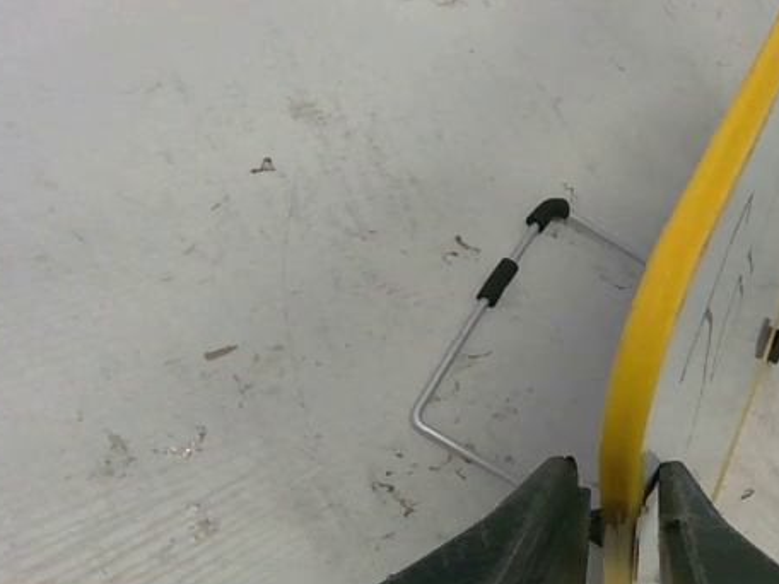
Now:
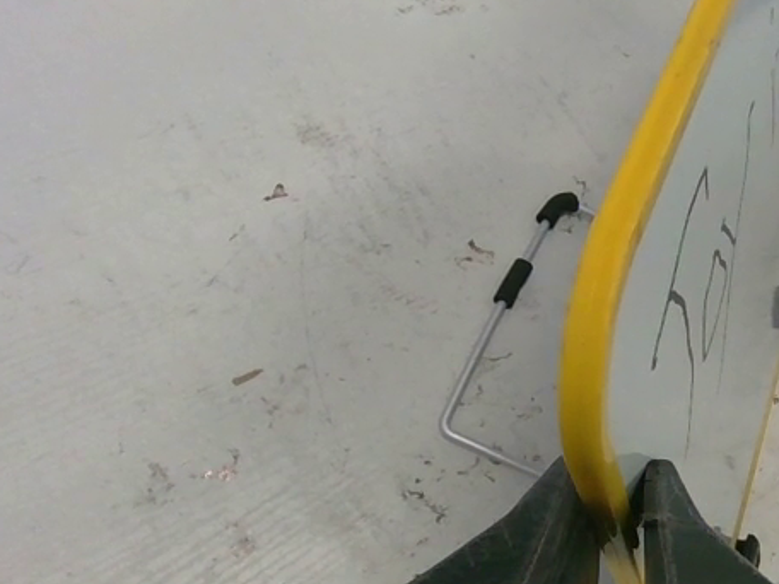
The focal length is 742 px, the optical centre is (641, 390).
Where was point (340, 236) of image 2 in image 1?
[327, 217]
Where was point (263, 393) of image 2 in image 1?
[236, 371]
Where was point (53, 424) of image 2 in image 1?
[7, 384]
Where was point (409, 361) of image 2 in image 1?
[387, 351]
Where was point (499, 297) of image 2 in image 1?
[483, 295]
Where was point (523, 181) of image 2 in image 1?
[513, 182]
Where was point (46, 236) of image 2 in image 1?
[14, 185]
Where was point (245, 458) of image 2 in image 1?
[212, 436]
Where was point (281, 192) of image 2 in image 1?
[268, 165]
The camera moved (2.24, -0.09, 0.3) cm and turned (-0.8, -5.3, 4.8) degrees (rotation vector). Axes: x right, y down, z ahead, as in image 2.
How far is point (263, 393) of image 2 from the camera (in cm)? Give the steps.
Same point in image 1: (236, 371)
Lens distortion: small
Without the rotation = (236, 371) rotated by (0.8, 5.3, -4.8) degrees = (320, 391)
Shift in x = 320 − 263 = 57 px
Pixels from centre = 320 − 641 = -321 px
Depth = (focal length × move right − pixels from centre × move ahead) ÷ shift = (742 × 2.24 − (-321) × 0.3) ÷ 57 = (1662.08 − (-96.3)) ÷ 57 = 1758.38 ÷ 57 = 30.8 cm
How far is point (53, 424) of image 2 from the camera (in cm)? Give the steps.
Same point in image 1: (7, 384)
Lens distortion: too large to triangulate
Depth ≈ 27.9 cm
